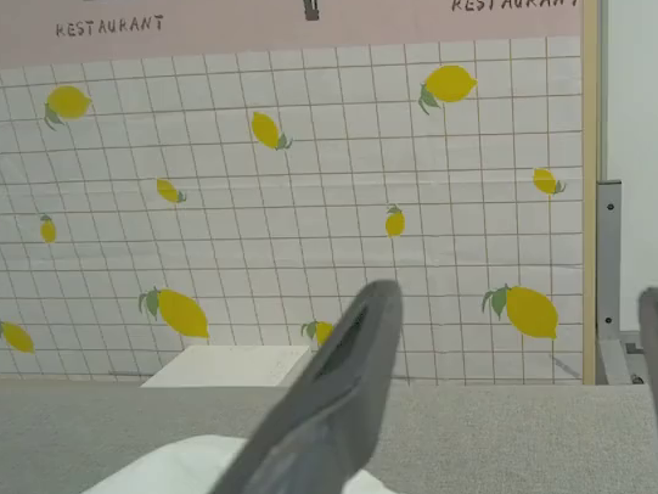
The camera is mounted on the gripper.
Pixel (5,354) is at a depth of 131 cm.
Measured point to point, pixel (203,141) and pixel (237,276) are 23 cm apart.
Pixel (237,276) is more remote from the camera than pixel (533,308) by 16 cm.
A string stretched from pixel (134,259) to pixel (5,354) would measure 37 cm.
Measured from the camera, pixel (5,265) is 124 cm away.
